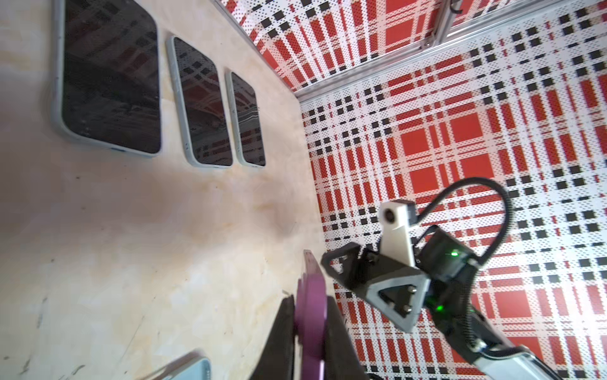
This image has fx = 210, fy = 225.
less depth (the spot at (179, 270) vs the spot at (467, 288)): The spot at (179, 270)
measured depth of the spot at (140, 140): 19.0 cm
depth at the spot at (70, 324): 13.6 cm
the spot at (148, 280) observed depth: 18.3 cm
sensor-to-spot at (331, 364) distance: 6.1 cm
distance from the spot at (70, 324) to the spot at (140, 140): 13.2 cm
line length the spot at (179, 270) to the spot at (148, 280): 2.9 cm
